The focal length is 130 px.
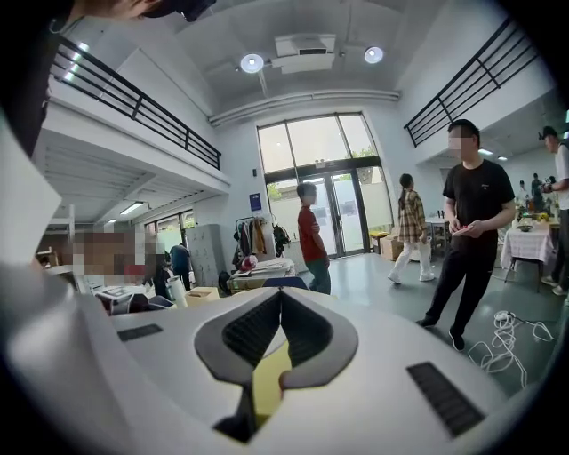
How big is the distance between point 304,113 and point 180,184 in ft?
13.304

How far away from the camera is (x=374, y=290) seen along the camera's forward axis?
168.8cm

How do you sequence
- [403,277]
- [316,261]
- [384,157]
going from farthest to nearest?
[384,157]
[403,277]
[316,261]

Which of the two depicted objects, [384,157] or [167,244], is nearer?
[384,157]

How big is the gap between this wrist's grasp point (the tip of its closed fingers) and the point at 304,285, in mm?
870

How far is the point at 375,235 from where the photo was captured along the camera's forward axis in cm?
303.0

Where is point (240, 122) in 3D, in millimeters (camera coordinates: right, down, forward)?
(-1365, -3266, 3556)

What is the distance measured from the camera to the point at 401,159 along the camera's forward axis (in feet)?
9.491

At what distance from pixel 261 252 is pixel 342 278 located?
1871 millimetres

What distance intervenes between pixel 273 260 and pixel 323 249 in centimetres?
155.0

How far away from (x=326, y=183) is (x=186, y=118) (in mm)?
4001

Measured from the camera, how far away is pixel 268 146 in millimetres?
3755

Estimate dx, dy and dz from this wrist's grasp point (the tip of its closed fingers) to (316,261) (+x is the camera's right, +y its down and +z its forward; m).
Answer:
(0.369, 0.358, 1.330)

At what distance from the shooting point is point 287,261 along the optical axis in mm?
2538

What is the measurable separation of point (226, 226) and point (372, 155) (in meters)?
4.787

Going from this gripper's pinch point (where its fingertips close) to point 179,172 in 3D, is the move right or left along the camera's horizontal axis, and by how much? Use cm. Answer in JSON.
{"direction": "left", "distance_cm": 180.1}

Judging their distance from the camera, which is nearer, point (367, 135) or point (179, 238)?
point (367, 135)

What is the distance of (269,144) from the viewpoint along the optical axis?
3749mm

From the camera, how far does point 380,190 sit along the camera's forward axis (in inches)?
131.30

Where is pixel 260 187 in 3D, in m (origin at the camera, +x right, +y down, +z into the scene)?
(-0.603, -0.987, 3.499)

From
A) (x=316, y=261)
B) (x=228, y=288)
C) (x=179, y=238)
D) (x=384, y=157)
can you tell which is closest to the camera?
(x=316, y=261)

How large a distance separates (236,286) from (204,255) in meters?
1.567

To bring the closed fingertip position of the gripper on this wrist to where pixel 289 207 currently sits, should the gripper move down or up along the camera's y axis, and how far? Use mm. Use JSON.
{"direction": "up", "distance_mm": 531}

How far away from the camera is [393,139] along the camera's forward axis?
290.1cm

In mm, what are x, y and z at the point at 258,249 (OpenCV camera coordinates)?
(-573, 560, 2994)

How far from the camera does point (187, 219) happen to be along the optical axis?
4.032 m
